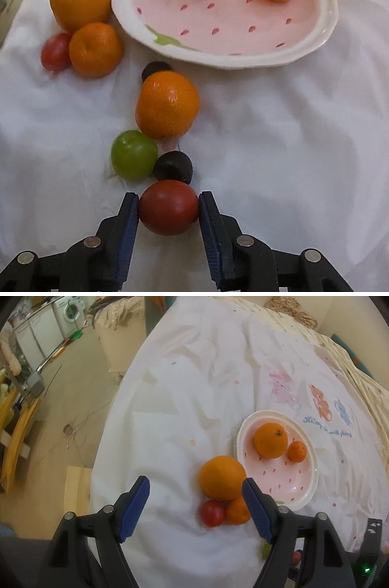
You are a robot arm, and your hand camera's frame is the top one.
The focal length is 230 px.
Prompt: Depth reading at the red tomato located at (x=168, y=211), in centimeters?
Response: 10.7

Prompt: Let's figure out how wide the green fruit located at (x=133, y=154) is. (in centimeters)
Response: 2.9

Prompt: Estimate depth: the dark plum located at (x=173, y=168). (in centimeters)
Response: 13.4

